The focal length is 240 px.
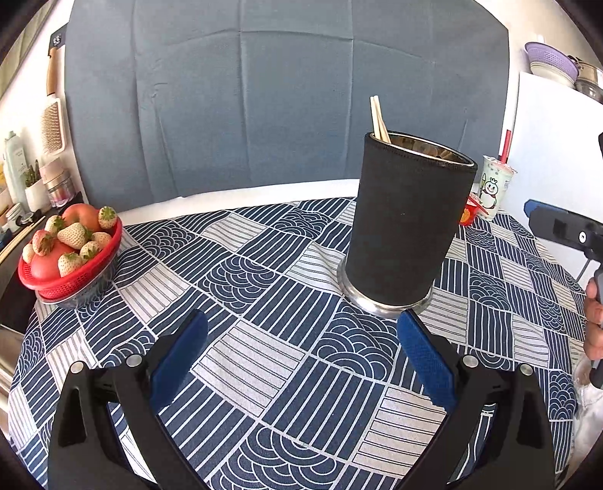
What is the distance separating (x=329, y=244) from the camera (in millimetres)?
317

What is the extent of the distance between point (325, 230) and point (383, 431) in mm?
269

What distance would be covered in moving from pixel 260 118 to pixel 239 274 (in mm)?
279

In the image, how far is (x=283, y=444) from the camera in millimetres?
123

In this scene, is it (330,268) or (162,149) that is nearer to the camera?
(330,268)

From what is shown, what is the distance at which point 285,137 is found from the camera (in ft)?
1.321

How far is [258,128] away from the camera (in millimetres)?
379

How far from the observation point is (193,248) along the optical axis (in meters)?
0.299

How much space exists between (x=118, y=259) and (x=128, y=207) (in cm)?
18.8

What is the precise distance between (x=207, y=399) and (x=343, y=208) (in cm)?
34.6

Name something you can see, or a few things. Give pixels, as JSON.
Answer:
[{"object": "apple", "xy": [49, 266]}]

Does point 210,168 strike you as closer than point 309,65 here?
No

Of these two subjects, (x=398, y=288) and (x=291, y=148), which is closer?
(x=398, y=288)

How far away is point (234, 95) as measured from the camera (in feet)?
1.087

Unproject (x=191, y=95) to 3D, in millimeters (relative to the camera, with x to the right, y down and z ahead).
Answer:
(-188, -256, 309)

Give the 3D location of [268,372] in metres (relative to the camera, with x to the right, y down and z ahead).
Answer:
(-0.027, 0.105, 0.173)

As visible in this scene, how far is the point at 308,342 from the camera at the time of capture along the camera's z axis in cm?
19.8

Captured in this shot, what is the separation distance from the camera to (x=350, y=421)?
13.9cm
